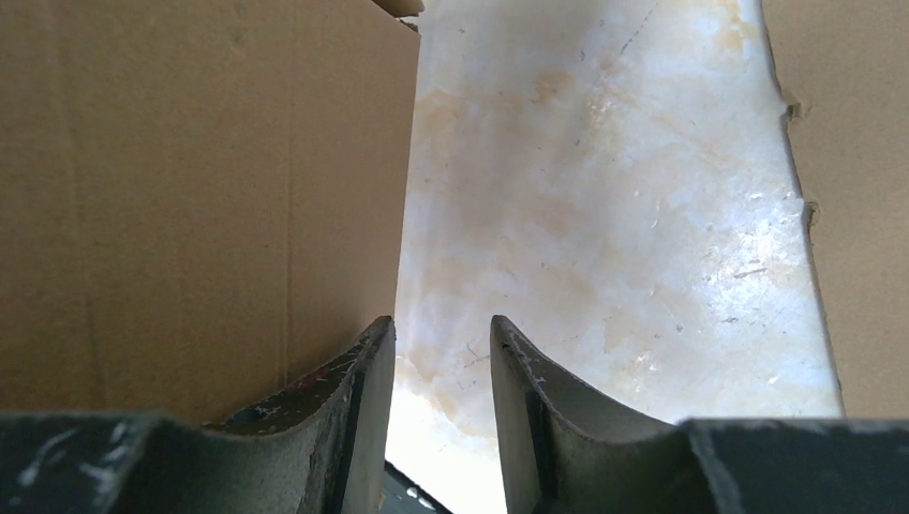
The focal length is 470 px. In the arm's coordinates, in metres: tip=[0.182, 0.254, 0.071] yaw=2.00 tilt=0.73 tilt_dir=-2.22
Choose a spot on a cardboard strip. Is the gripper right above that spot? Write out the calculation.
Cardboard strip: pixel (863, 161)
Spot straight below the gripper: (498, 278)
Gap right in the picture ≈ 0.119 m
Gap up in the picture ≈ 0.052 m
Picture right, in the arm's axes = (cos(yaw), sin(yaw)) = (cos(2.00), sin(2.00)) = (-0.416, 0.909)
Picture up, in the arm's axes = (-sin(yaw), cos(yaw)) = (-0.909, -0.416)
Move = gap right · picture right + gap up · picture up = 0.119 · (-0.416, 0.909) + 0.052 · (-0.909, -0.416) = (-0.097, 0.087) m
Target = tip + move = (0.182, 0.254) + (-0.097, 0.087) = (0.085, 0.341) m
Length of the move = √((-0.097)² + 0.087²) = 0.130 m
Lined up (within 0.02 m)? 0.130 ≥ 0.02, so no
